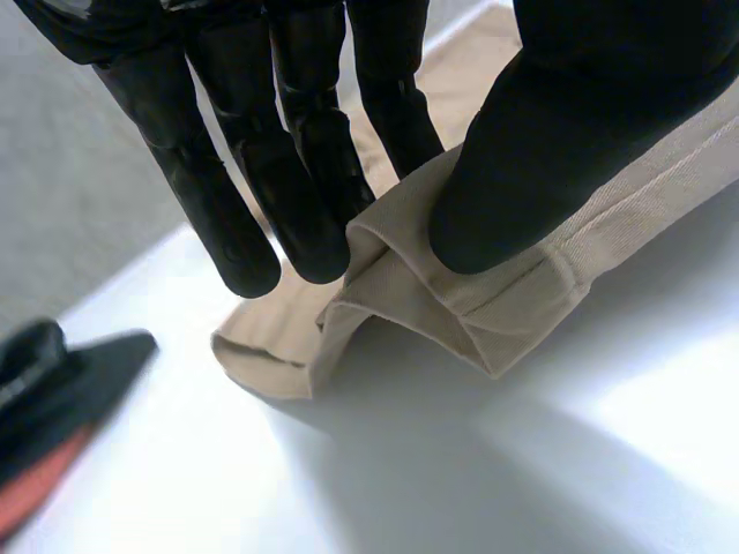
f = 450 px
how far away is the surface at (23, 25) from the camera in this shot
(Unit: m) 0.524m
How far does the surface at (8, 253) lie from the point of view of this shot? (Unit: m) 0.566m
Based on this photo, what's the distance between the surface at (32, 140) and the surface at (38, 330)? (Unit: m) 0.395m
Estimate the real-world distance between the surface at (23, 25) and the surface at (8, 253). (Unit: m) 0.270m
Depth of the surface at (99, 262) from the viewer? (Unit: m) 0.620m
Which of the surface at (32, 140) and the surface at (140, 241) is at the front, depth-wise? the surface at (32, 140)
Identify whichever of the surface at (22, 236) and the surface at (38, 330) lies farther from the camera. the surface at (22, 236)
